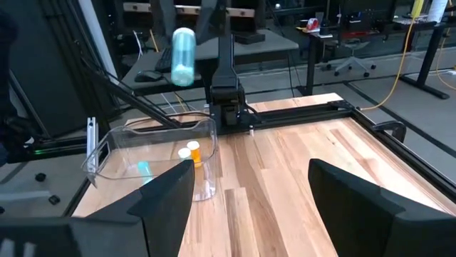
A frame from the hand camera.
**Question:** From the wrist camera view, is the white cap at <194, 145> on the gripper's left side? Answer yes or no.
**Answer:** Yes

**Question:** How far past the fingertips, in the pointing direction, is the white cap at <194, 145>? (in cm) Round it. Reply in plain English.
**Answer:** Only counting the approach direction, the white cap at <194, 145> is forward of the fingertip plane by 39cm.

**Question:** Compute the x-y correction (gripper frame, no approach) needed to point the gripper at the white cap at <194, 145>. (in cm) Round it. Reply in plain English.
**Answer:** Aligning the claw with the white cap at <194, 145> in the gripper's frame takes 10cm left and 17cm down.

